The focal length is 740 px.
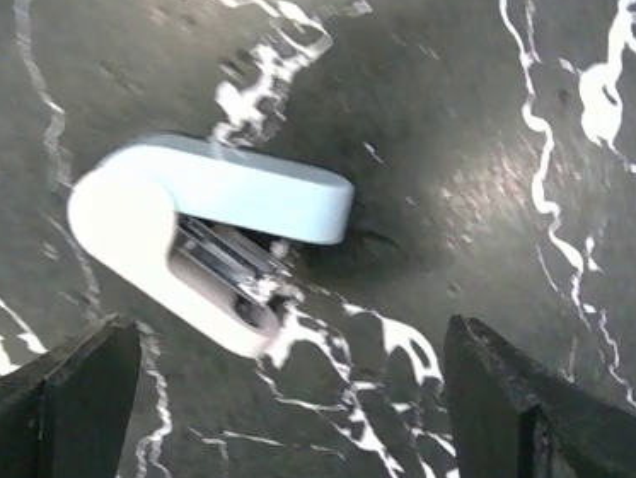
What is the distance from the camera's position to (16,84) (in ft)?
0.67

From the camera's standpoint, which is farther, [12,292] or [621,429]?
[12,292]

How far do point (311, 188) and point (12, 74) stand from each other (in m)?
0.09

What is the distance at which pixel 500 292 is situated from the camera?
21.9cm

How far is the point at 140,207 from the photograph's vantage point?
0.609 ft

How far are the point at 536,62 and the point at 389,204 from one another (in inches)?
2.18

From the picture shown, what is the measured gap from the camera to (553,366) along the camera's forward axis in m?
0.23

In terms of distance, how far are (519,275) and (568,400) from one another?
12.3 cm

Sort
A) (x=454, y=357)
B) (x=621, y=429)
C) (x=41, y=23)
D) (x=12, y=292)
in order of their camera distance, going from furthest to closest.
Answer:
1. (x=12, y=292)
2. (x=41, y=23)
3. (x=454, y=357)
4. (x=621, y=429)

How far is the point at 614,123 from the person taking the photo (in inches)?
8.00

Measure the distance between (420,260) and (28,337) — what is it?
122 millimetres

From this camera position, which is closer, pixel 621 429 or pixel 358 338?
pixel 621 429

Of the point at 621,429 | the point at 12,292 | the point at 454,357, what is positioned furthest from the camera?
the point at 12,292

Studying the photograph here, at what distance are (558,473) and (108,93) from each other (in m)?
0.16

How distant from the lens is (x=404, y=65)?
200 mm

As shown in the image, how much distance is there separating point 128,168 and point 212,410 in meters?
0.09

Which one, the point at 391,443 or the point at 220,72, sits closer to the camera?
the point at 220,72

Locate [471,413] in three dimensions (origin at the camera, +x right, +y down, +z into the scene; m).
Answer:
(0.027, 0.031, 0.129)

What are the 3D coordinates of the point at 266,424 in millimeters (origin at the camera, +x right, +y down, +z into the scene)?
(-16, 59, 234)

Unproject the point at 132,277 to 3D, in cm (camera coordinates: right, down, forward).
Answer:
(-4.8, 1.0, 19.2)

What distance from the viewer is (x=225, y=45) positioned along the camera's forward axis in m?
0.20

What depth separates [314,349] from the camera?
22.6cm

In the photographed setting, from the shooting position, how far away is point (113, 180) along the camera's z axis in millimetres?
184
